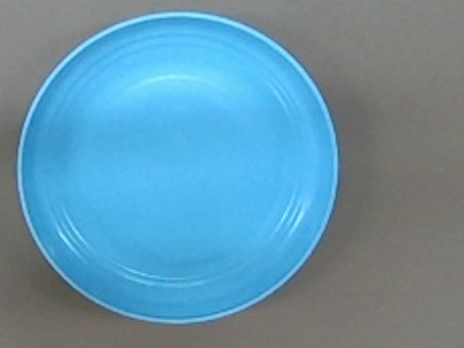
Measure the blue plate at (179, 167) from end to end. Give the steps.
Physical size ≈ 19.7 cm
Opposite edges: (65, 281), (290, 56)
Apparent size = √((290 - 65)² + (281 - 56)²) = 318 px
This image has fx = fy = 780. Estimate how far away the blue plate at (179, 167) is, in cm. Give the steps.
Depth = focal length × physical size / apparent size = 780 × 19.7 / 318 = 48.3 cm
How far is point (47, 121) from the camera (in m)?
0.480
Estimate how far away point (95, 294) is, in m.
0.506
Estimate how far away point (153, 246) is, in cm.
51.2
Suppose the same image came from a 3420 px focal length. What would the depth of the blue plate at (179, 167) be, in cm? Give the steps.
Depth = focal length × physical size / apparent size = 3420 × 19.7 / 318 = 211.9 cm
